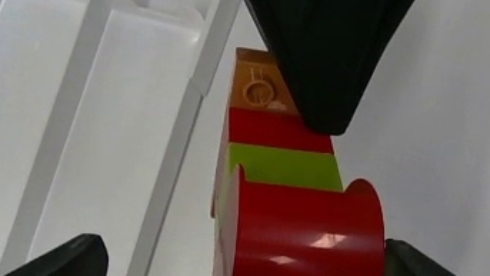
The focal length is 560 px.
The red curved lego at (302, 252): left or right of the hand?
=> Right
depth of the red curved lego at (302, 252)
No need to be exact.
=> 12 centimetres
